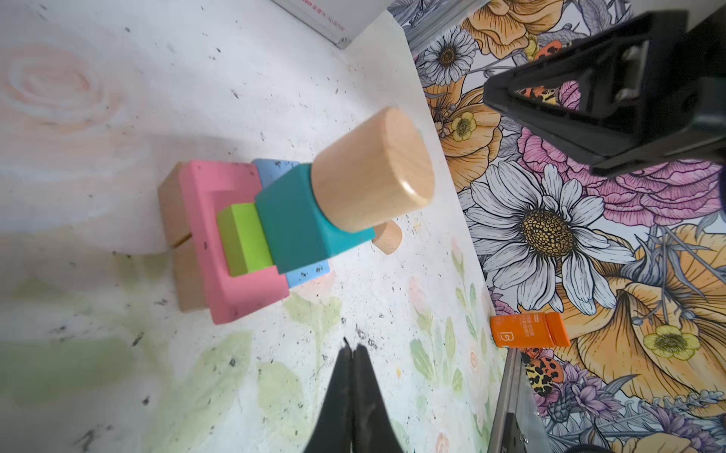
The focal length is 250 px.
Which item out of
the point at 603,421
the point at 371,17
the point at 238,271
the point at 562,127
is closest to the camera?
the point at 238,271

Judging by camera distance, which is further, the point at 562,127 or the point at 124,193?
the point at 562,127

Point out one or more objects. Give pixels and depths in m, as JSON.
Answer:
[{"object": "tower", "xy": [290, 219], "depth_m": 0.088}]

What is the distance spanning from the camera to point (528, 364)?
0.588 meters

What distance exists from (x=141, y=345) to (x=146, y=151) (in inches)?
3.33

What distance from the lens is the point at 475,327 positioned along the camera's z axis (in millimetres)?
417

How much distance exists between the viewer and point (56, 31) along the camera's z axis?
0.372ft

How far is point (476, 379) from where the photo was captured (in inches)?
14.27

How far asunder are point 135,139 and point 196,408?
0.401 feet

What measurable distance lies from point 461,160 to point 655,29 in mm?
520

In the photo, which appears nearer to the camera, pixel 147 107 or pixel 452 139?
pixel 147 107

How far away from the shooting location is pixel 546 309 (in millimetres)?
560

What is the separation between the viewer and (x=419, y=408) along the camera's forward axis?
9.48 inches

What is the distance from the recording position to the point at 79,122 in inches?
4.37

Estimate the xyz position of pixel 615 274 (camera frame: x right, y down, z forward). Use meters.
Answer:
(0.506, 0.102, 0.492)

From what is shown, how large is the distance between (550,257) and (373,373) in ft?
2.058

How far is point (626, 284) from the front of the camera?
484mm

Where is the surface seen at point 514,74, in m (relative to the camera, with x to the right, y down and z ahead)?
(0.102, -0.086, 0.162)
